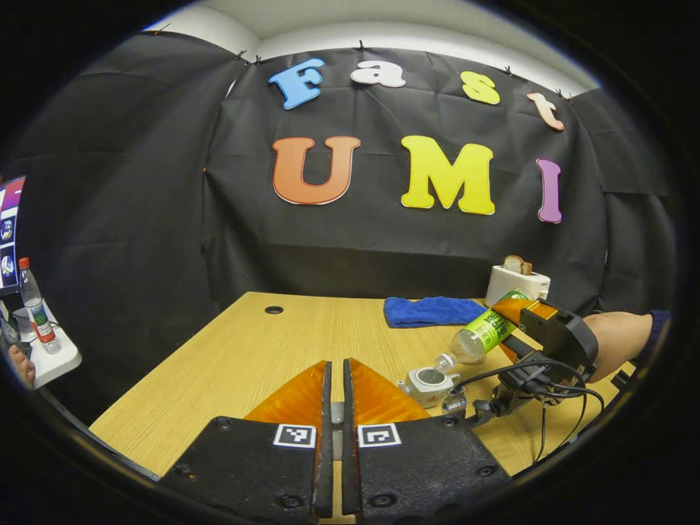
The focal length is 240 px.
In this picture, how far from the camera is the black cloth wall near <146, 219>? Round it. Spell it out. forty-nine centimetres
Say which is nearer to the lens: the teapot near <429, 382> or the surface at <192, 290>. the teapot near <429, 382>
the depth at the white toaster near <516, 282>? Round it. Spell it out. fifty-five centimetres
How far from the camera would you say the surface at <489, 219> is? Round it. Spell it out. seventy-one centimetres
what is distance between the bottle near <480, 334> and the white toaster near <516, 282>
Round it. Spell it out. forty-four centimetres
Find the distance between the surface at <259, 152> and the camera. Round it. Spell it out. seventy-three centimetres
Tell me the distance from the viewpoint to the surface at <499, 218>. Round it. Spell it out. seventy centimetres
Depth of the bottle near <480, 334> from the viewer? Round it. Spell it out. twenty-six centimetres
